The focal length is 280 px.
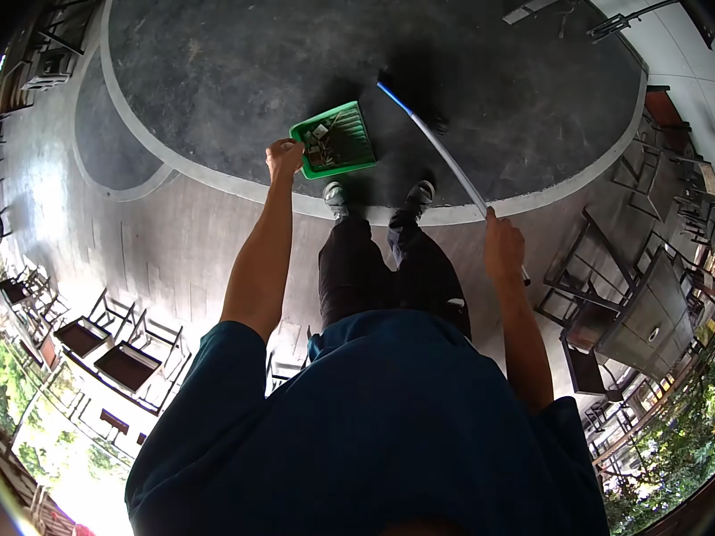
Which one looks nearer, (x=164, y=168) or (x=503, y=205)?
(x=503, y=205)

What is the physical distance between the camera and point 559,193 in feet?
3.795

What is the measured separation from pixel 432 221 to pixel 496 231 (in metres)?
0.856

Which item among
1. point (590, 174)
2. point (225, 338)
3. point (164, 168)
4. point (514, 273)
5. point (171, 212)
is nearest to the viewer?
point (225, 338)

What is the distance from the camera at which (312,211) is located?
4.073 feet

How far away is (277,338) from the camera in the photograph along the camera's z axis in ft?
6.819

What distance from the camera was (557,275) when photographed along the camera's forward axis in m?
1.652

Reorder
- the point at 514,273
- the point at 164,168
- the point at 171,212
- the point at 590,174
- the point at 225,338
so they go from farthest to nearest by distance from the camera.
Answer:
the point at 171,212
the point at 164,168
the point at 590,174
the point at 514,273
the point at 225,338

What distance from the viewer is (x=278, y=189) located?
0.406 metres

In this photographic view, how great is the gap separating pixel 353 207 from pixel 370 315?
0.843 meters

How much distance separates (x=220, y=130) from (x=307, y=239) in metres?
0.833

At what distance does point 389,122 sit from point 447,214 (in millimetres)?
510

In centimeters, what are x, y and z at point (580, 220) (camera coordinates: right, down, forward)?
(158.0, -34.1, 145.8)

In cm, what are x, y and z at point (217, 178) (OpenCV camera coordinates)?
(-69.4, -44.3, 118.6)

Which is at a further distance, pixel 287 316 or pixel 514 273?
pixel 287 316

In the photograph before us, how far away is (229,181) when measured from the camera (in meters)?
1.185

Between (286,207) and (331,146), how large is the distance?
832 mm

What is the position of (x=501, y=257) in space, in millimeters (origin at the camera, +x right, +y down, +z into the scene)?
(225, -17, 391)

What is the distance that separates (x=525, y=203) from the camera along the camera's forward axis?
3.972 feet

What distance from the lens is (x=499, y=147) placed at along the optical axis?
1.080 meters

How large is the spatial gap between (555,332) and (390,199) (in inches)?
88.79

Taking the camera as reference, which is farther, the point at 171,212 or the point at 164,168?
the point at 171,212

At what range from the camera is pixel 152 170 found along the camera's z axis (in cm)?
129.2
